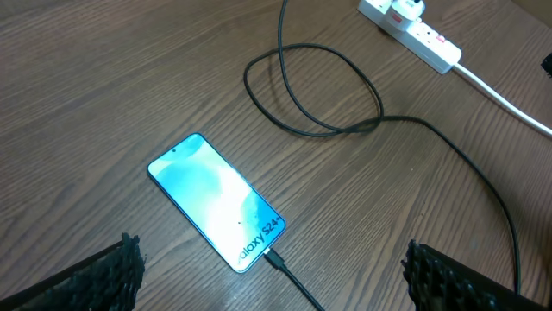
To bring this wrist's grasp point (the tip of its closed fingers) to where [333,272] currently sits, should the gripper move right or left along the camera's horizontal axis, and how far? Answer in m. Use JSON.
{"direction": "right", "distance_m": 0.064}

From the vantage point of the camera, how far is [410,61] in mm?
496

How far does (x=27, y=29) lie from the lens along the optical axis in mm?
368

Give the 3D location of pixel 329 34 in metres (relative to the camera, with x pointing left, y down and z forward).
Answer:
(-0.090, -0.209, 0.483)

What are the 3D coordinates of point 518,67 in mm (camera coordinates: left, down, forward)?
(-487, -178, 558)

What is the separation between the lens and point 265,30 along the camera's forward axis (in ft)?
1.494

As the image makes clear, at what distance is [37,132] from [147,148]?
12.0 cm

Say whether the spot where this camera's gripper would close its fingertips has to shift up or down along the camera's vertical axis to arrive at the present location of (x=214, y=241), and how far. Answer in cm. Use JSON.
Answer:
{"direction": "down", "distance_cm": 5.5}

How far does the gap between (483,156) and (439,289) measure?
1.480 feet

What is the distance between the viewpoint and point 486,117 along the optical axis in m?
0.475

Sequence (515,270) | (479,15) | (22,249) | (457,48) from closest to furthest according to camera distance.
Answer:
(22,249) < (515,270) < (457,48) < (479,15)

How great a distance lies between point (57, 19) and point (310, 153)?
0.395 metres

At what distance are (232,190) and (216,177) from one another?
0.024 m

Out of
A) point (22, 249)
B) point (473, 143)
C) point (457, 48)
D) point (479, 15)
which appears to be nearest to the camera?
point (22, 249)

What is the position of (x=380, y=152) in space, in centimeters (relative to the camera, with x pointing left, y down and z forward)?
(-14.7, -0.5, 39.6)

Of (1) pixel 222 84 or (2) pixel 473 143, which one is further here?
(2) pixel 473 143

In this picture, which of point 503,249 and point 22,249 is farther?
point 503,249

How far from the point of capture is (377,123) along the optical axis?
41.0cm

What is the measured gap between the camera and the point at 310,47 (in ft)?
1.508

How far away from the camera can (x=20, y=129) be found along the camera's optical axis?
12.20 inches

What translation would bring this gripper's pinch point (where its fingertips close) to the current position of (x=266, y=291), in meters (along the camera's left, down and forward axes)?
(0.010, 0.106, 0.193)

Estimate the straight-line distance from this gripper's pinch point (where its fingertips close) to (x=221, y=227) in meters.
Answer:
0.216

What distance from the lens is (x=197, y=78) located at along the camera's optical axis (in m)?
0.387

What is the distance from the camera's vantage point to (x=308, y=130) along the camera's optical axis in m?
0.387

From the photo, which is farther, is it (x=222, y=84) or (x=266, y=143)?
(x=222, y=84)

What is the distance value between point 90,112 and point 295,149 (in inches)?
10.04

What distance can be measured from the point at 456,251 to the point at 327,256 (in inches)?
6.88
